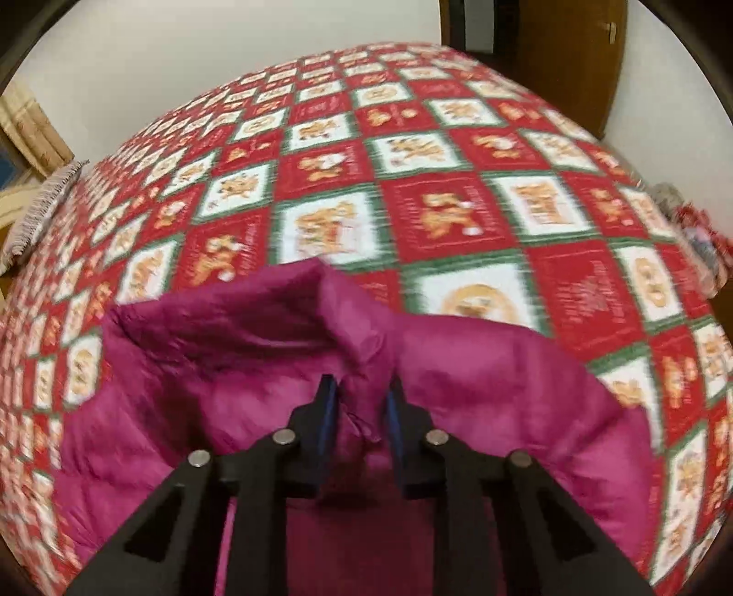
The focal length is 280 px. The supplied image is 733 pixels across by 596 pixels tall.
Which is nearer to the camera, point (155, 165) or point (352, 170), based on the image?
point (352, 170)

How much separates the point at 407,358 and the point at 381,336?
18 millimetres

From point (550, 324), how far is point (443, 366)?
0.297ft

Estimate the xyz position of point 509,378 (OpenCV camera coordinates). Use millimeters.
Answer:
(74, 32, 122)

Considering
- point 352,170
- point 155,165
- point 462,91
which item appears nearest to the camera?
point 352,170

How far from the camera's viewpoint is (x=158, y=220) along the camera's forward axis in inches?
10.56

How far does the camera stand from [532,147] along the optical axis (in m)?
0.23

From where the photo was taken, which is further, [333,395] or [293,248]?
[293,248]

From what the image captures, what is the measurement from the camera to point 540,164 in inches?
8.63

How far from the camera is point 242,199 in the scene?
0.25m

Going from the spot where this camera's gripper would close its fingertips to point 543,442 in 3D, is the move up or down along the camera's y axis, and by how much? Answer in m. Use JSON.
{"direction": "down", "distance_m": 0.028}

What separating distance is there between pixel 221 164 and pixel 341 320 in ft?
1.03

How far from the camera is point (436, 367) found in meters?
0.13

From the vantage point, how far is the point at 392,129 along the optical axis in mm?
275

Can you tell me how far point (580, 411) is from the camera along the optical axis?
10.5 centimetres

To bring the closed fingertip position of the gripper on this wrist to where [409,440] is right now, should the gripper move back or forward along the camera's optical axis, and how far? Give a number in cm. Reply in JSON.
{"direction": "back", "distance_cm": 5.2}

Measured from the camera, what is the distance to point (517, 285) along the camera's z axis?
168mm

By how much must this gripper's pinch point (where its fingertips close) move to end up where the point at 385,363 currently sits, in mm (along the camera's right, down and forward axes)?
(10, -15, -10)

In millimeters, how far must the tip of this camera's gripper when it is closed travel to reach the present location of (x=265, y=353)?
52

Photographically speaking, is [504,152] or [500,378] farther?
[504,152]

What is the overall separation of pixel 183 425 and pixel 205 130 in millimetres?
527

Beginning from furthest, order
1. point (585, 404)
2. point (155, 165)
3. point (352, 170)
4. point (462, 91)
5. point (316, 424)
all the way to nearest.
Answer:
point (155, 165), point (462, 91), point (352, 170), point (585, 404), point (316, 424)

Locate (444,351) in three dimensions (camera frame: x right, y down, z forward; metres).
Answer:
(0.041, 0.018, 0.129)

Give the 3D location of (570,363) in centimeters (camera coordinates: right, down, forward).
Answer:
(11.5, 2.8, 12.0)

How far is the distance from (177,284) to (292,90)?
18.11 inches

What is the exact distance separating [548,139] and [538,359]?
1.001ft

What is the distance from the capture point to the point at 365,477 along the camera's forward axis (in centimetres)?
11.5
